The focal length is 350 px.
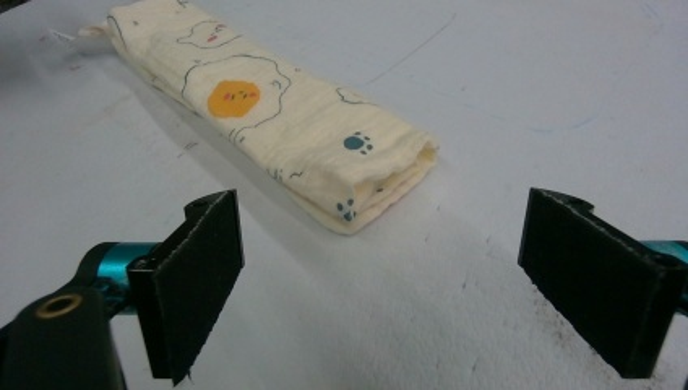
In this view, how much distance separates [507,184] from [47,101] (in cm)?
35.5

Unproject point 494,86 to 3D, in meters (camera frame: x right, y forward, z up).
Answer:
(0.099, 0.232, 0.071)

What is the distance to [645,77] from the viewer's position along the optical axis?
0.22m

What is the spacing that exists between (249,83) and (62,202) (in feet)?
0.45

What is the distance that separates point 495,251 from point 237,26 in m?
0.30

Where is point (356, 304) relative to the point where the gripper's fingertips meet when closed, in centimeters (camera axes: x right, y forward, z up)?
(-0.3, 4.2, -4.2)

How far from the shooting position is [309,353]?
0.14 metres

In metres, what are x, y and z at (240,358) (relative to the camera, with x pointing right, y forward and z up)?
(-0.043, 0.146, -0.068)

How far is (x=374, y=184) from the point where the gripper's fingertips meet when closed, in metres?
0.06

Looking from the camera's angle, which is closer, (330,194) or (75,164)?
(330,194)

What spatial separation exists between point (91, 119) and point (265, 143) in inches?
6.81

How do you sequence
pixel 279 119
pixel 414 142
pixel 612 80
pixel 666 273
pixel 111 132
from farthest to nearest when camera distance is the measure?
pixel 111 132
pixel 612 80
pixel 279 119
pixel 414 142
pixel 666 273

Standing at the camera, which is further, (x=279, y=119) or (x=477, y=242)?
(x=279, y=119)

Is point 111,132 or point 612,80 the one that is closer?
point 612,80

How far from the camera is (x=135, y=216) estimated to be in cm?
20.1

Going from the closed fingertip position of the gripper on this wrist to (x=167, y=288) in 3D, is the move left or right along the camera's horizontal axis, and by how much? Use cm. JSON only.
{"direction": "left", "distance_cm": 4.2}

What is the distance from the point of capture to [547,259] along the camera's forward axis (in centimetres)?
8.9

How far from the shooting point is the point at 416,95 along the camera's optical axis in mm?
236

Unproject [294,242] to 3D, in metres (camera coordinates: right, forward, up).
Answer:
(-0.025, 0.177, -0.024)

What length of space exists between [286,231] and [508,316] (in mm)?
109

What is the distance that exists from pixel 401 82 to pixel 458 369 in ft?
0.60

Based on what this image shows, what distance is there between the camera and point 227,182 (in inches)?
8.18

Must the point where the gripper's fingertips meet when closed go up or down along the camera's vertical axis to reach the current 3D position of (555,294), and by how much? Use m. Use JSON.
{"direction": "down", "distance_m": 0.018}

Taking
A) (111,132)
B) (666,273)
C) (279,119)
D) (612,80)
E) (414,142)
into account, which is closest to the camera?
(666,273)

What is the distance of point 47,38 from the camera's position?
1.208 ft

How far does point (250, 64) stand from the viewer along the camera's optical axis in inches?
9.31

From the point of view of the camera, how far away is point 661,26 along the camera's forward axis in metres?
0.25
